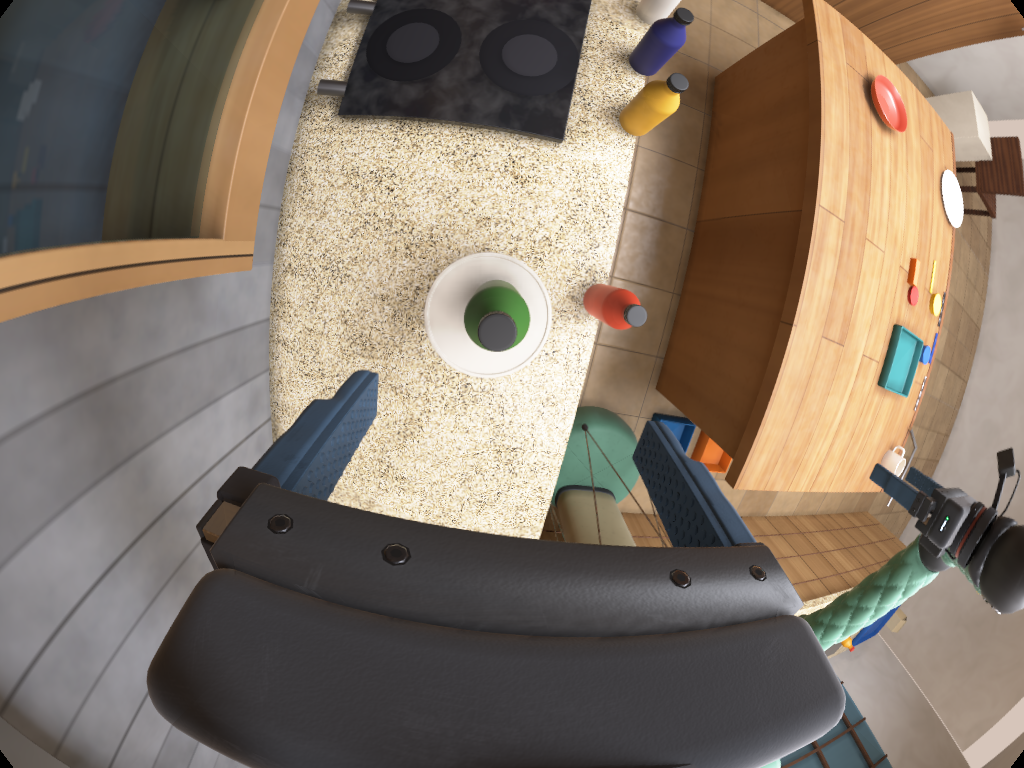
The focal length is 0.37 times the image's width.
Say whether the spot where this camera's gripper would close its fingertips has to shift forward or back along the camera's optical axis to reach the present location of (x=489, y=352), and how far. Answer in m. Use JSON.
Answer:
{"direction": "forward", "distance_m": 0.400}

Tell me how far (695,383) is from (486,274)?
1220 mm

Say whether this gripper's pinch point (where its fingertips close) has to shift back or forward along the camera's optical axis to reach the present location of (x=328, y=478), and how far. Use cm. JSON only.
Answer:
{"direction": "back", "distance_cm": 5.2}

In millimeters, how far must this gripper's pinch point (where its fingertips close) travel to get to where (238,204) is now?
298

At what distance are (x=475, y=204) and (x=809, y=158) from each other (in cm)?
101.2

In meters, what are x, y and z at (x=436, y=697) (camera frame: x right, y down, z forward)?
(-0.009, 0.037, 0.034)

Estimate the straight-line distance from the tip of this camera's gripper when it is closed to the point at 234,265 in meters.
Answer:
0.289

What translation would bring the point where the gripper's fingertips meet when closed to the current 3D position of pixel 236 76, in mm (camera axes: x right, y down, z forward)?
(-236, -277, 33)

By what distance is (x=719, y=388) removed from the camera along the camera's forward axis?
1261mm

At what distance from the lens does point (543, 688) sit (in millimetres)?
37

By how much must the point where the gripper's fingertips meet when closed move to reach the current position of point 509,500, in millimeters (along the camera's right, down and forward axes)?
(-7, 269, 742)

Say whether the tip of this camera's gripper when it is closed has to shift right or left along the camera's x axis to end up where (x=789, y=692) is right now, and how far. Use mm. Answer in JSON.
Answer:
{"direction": "right", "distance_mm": 43}

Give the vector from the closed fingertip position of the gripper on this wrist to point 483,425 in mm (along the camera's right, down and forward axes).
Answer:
(-63, 77, 675)

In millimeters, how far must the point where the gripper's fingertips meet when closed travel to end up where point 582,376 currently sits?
667

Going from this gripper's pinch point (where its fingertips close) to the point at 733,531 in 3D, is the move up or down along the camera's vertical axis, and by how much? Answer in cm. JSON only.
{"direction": "down", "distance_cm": 2.9}

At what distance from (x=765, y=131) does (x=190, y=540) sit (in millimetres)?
2042

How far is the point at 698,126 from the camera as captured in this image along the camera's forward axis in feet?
4.542

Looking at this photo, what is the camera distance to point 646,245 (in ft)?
5.172

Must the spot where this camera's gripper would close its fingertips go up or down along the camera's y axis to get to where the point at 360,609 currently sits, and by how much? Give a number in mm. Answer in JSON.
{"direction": "down", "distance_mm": 18}

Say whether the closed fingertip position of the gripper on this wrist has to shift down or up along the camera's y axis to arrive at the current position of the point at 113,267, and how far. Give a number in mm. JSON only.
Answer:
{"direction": "up", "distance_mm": 83}
